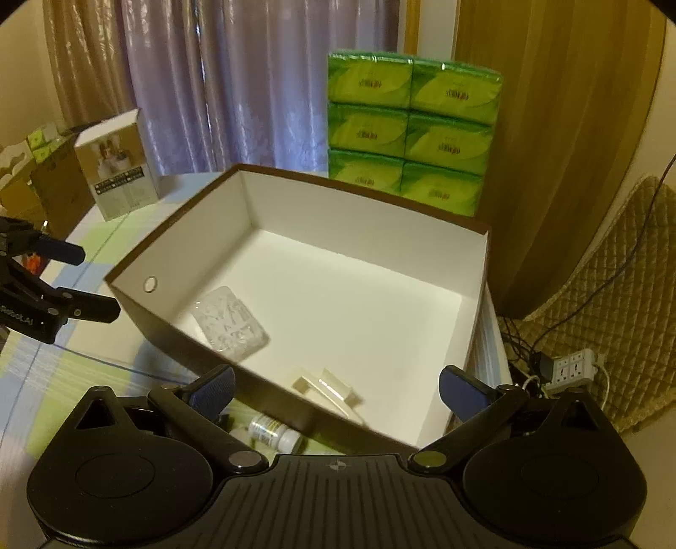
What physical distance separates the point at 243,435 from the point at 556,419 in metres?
0.28

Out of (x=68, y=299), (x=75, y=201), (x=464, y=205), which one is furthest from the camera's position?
(x=75, y=201)

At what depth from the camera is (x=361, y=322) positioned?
373mm

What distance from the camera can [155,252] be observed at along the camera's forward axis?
31.4 cm

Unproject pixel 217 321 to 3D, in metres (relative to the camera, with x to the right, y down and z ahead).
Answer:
(-0.139, 0.033, 0.351)

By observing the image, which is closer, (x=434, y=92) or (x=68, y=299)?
(x=68, y=299)

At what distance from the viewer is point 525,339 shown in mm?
713

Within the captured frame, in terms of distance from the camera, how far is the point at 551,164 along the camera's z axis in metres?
0.52

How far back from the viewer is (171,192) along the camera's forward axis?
0.56 meters

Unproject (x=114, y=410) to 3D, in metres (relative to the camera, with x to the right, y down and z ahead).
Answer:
(-0.058, 0.031, 0.064)

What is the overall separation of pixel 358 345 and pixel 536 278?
2.269 feet

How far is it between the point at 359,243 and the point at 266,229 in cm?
15.3

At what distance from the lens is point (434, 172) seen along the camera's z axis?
0.46 m

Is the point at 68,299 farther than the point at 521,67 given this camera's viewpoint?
No

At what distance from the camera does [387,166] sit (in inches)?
19.05

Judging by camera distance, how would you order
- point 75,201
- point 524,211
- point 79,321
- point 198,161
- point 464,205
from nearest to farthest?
point 79,321 < point 464,205 < point 524,211 < point 75,201 < point 198,161

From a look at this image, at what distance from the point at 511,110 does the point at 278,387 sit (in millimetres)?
604

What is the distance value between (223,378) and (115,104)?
1.68 m

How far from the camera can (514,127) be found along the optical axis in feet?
1.58

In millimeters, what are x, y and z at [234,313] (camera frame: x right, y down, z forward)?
(-119, 24, 357)

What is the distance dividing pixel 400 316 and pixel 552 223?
55.4 centimetres

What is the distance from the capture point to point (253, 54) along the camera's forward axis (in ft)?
3.27

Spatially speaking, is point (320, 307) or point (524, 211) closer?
point (320, 307)
